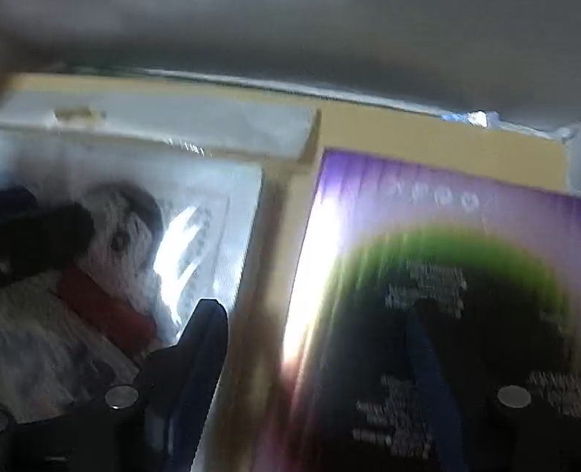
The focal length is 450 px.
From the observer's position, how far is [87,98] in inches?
6.73

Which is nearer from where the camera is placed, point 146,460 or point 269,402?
point 146,460

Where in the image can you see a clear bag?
(28, 351)

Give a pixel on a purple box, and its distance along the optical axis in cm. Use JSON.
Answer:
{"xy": [470, 277], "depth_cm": 12.3}

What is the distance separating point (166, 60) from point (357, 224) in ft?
0.39

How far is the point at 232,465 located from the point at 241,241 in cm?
7.2

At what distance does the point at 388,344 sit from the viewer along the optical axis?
0.409 feet

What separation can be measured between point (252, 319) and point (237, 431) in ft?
0.12

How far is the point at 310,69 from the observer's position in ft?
0.55

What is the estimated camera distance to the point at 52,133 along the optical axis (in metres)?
0.16

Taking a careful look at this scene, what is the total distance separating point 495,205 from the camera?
12.5 centimetres

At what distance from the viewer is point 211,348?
0.10m

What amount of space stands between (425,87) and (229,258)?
9.5cm

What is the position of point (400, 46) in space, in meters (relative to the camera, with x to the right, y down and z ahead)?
(0.036, -0.063, 0.139)

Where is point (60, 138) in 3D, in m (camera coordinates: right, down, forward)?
(-0.090, -0.036, 0.159)

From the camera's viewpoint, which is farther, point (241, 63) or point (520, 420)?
point (241, 63)

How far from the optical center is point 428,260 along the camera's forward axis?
0.414ft

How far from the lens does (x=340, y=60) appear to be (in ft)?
0.51

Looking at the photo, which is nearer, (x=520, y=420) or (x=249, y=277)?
(x=520, y=420)
